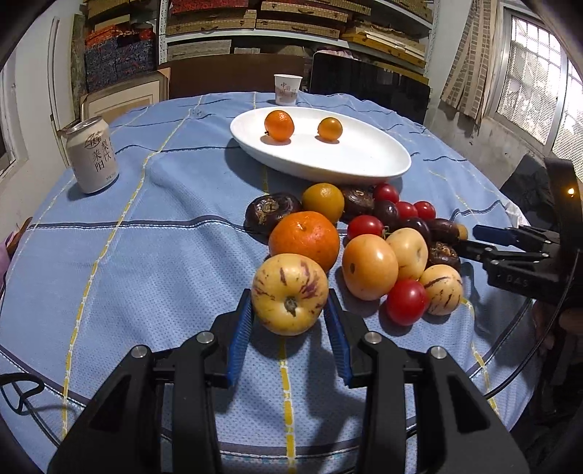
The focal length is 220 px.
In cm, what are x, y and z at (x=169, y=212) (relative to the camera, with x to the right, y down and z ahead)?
(-11.1, -2.7, 19.0)

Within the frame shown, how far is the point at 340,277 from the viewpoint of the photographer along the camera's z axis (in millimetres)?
161

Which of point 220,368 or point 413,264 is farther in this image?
point 413,264

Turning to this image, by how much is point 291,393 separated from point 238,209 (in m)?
0.16

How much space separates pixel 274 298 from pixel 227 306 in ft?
0.16

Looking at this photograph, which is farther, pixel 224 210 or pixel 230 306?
pixel 224 210

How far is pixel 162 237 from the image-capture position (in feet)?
0.55

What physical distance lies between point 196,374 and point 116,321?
10.3 cm

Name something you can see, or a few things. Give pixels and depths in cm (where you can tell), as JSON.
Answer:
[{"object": "paper cup", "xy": [287, 88], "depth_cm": 46.6}, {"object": "white oval dish", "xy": [364, 160], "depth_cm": 29.1}, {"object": "smaller yellow-orange citrus", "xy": [323, 201], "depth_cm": 17.8}, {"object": "table", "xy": [128, 255], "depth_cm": 14.9}, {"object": "pale drink can", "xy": [93, 155]}, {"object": "large mandarin", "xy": [304, 239], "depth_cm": 13.4}]

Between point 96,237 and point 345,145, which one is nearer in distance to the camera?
point 96,237

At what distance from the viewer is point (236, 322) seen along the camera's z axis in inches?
3.36

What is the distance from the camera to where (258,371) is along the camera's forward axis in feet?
0.35

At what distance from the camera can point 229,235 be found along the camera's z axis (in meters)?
0.17

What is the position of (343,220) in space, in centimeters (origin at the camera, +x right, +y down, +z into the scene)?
(5.2, -1.9, 20.6)

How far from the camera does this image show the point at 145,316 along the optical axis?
0.12 meters

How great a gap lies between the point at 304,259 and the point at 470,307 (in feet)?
0.54

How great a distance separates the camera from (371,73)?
1.09 metres

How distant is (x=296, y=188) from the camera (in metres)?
0.23
